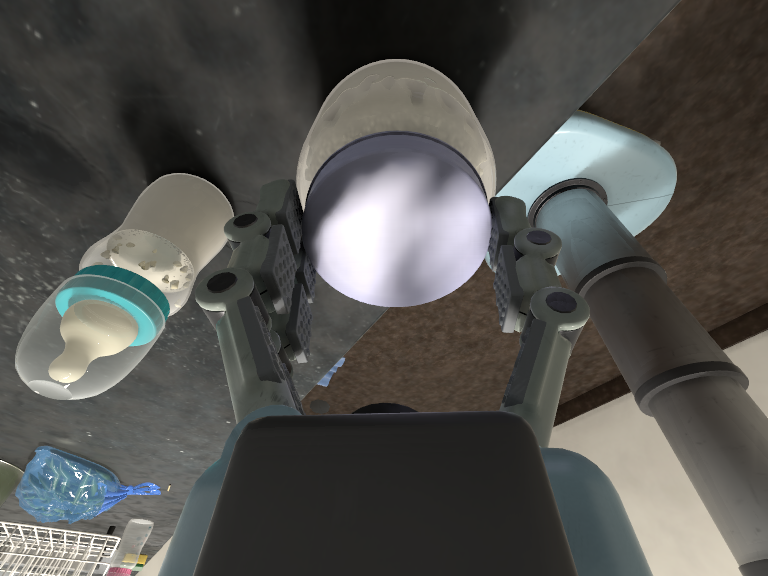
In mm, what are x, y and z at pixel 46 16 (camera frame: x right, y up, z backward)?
(-168, 135, -174)

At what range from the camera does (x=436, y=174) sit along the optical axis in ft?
0.390

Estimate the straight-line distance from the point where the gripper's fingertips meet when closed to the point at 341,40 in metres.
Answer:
0.111

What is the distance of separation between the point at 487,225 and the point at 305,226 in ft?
0.228

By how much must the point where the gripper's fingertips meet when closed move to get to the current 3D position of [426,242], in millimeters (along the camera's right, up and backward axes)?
(12, -6, 6)

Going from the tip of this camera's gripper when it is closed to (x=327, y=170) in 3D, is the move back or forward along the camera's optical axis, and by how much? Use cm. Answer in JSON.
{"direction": "back", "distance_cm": 2.1}

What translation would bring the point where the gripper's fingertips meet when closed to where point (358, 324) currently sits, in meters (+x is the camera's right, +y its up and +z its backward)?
(-0.029, -0.058, -0.186)

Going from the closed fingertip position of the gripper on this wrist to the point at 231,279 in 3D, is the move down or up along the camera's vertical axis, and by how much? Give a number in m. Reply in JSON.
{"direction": "down", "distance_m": 0.022}

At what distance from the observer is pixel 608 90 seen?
95.4 cm

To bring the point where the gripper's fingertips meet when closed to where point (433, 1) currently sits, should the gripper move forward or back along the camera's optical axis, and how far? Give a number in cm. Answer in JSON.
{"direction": "forward", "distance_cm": 2.3}

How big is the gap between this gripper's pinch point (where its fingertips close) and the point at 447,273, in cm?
2.9

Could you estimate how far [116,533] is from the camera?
0.928 metres

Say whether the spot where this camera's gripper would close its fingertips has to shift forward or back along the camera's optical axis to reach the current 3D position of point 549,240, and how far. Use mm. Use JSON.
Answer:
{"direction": "back", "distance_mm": 30}

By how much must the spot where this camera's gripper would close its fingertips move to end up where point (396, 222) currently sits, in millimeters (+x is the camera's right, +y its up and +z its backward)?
(0, 1, 12)

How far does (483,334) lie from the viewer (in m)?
1.675

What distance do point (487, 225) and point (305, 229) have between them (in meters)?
0.070

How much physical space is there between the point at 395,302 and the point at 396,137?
7.2cm

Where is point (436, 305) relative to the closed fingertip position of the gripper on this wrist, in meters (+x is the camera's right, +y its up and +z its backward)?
(0.227, -0.101, -1.400)

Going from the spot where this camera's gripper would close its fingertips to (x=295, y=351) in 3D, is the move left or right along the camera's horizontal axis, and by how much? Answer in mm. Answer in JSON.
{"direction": "left", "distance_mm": 35}

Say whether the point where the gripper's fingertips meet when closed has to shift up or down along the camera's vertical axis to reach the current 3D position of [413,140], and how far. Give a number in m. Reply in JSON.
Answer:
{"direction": "up", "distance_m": 0.027}
